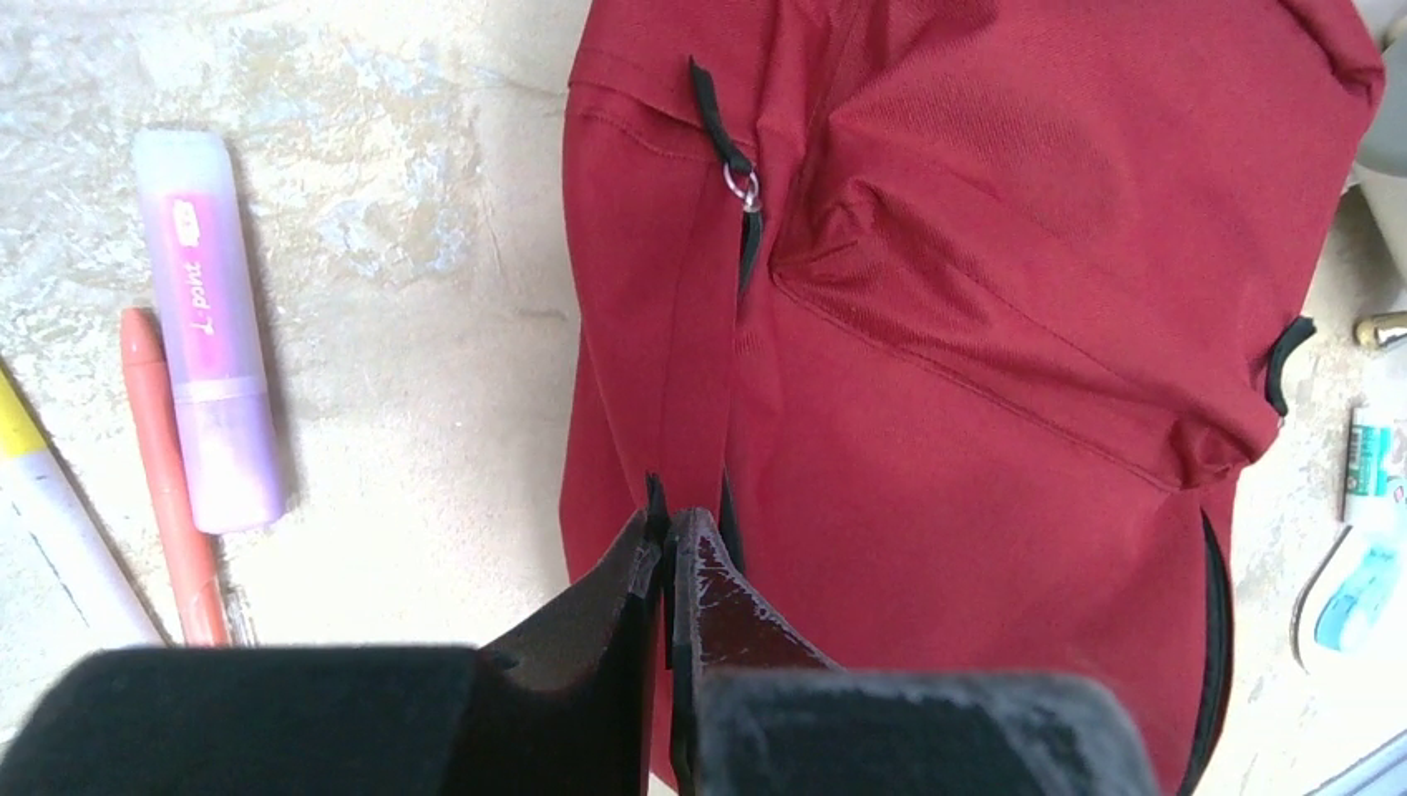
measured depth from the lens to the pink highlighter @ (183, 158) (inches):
8.0
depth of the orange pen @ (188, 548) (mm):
211
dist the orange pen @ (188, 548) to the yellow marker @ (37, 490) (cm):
3.9
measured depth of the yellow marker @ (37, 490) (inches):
7.8
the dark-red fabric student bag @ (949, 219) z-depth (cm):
25.0
